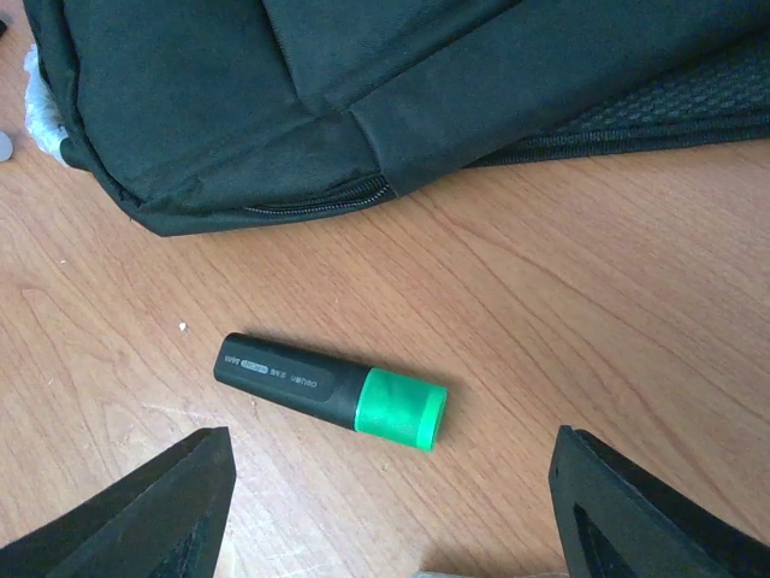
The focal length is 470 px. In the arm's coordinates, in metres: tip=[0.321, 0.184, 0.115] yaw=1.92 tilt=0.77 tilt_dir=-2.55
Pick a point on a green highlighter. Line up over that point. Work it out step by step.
Green highlighter: at (331, 391)
Spot straight below the gripper: (449, 444)
Offset right in the picture ≈ -0.047 m
Offset up in the picture ≈ 0.020 m
Picture right, in the arm's axes = (cos(yaw), sin(yaw)) = (cos(1.92), sin(1.92)) = (-0.342, 0.940)
Picture up, in the arm's axes = (-sin(yaw), cos(yaw)) = (-0.940, -0.342)
Move = offset right * picture right + offset up * picture up = -0.047 * (-0.342, 0.940) + 0.020 * (-0.940, -0.342) = (-0.003, -0.051) m
Target = tip + move = (0.321, 0.184) + (-0.003, -0.051) = (0.318, 0.133) m
Distance to move = sqrt((-0.003)^2 + (-0.051)^2) = 0.051 m
Lined up before moving (within 0.02 m)? 0.051 >= 0.02, so no
